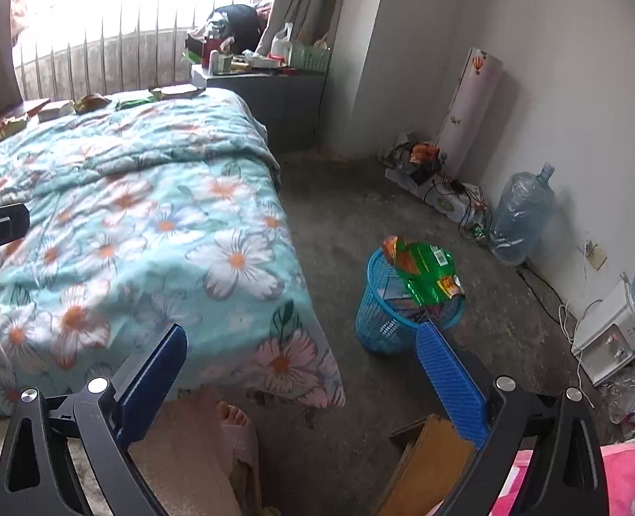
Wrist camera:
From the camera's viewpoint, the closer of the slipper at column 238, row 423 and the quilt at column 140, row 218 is the quilt.
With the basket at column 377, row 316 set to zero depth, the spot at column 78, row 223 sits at -17 inches.
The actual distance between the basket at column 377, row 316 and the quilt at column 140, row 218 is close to 21 inches.
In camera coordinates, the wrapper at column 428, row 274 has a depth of 24 inches.
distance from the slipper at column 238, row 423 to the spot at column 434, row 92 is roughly 71 inches
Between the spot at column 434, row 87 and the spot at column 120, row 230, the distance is 68 inches.
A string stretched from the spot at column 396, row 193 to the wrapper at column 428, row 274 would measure 31 inches.
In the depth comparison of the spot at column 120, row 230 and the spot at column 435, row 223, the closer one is the spot at column 120, row 230.
